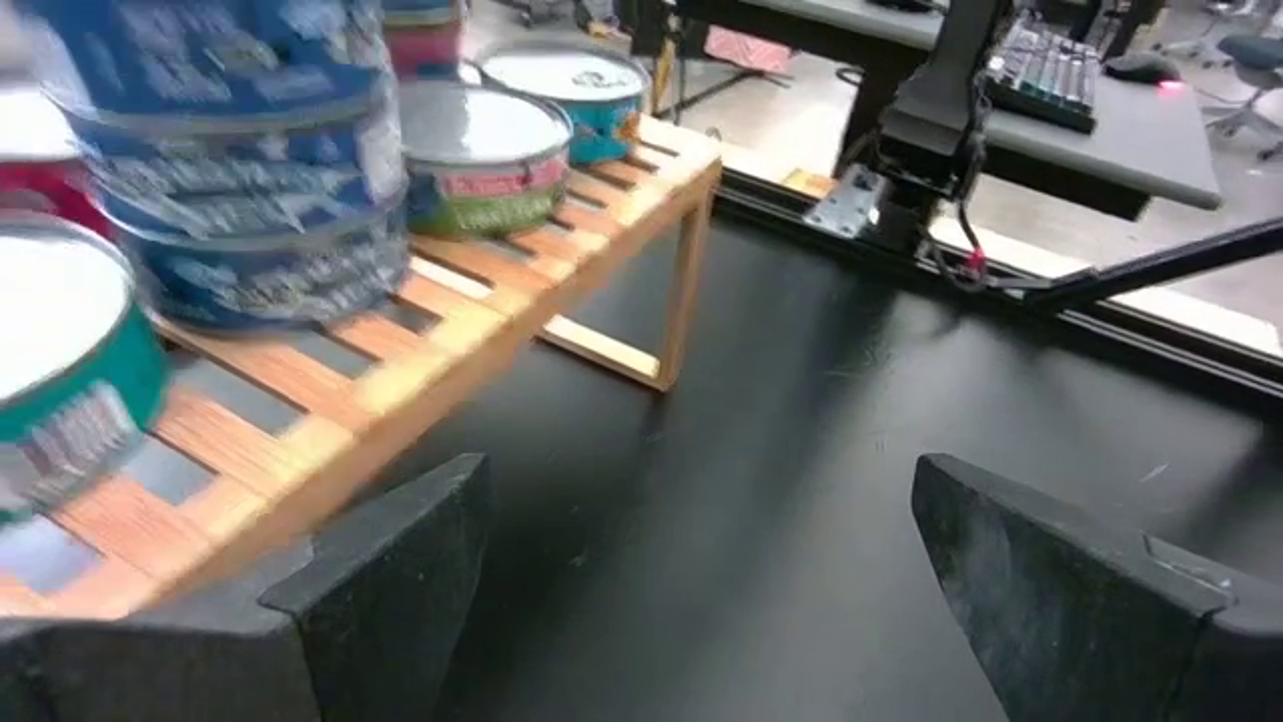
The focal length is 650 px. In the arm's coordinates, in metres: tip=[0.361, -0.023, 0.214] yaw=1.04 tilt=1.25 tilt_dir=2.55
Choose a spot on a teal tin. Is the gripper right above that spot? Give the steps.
Teal tin: at (83, 357)
Where the gripper would land: below the image
Offset right in the image ≈ -0.130 m
Offset up in the image ≈ 0.036 m
Image right, in the arm's axes = (cos(yaw), sin(yaw)) = (cos(1.04), sin(1.04)) = (0.506, 0.862)
Image up, in the arm's axes = (-sin(yaw), cos(yaw)) = (-0.862, 0.506)
Move = offset right × image right + offset up × image up = -0.130 × (0.506, 0.862) + 0.036 × (-0.862, 0.506) = (-0.097, -0.094) m
Target = tip + move = (0.361, -0.023) + (-0.097, -0.094) = (0.264, -0.117) m
Length of the move = √((-0.097)² + (-0.094)²) = 0.135 m
Lined up (within 0.02 m)? 0.135 ≥ 0.02, so no
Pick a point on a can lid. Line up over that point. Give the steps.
Can lid: at (470, 127)
Where the gripper would land: below the image
Offset right in the image ≈ -0.079 m
Offset up in the image ≈ 0.186 m
Image right, in the arm's axes = (cos(yaw), sin(yaw)) = (cos(1.04), sin(1.04)) = (0.506, 0.862)
Image up, in the arm's axes = (-sin(yaw), cos(yaw)) = (-0.862, 0.506)
Move = offset right × image right + offset up × image up = -0.079 × (0.506, 0.862) + 0.186 × (-0.862, 0.506) = (-0.200, 0.026) m
Target = tip + move = (0.361, -0.023) + (-0.200, 0.026) = (0.161, 0.003) m
Length of the move = √((-0.200)² + 0.026²) = 0.202 m
Lined up already (within 0.02 m)? 0.202 ≥ 0.02, so no
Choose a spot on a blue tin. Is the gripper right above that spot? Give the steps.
Blue tin: at (197, 59)
Where the gripper would land: below the image
Offset right in the image ≈ -0.117 m
Offset up in the image ≈ 0.082 m
Image right, in the arm's axes = (cos(yaw), sin(yaw)) = (cos(1.04), sin(1.04)) = (0.506, 0.862)
Image up, in the arm's axes = (-sin(yaw), cos(yaw)) = (-0.862, 0.506)
Move = offset right × image right + offset up × image up = -0.117 × (0.506, 0.862) + 0.082 × (-0.862, 0.506) = (-0.130, -0.059) m
Target = tip + move = (0.361, -0.023) + (-0.130, -0.059) = (0.231, -0.082) m
Length of the move = √((-0.130)² + (-0.059)²) = 0.143 m
Lined up (within 0.02 m)? 0.143 ≥ 0.02, so no
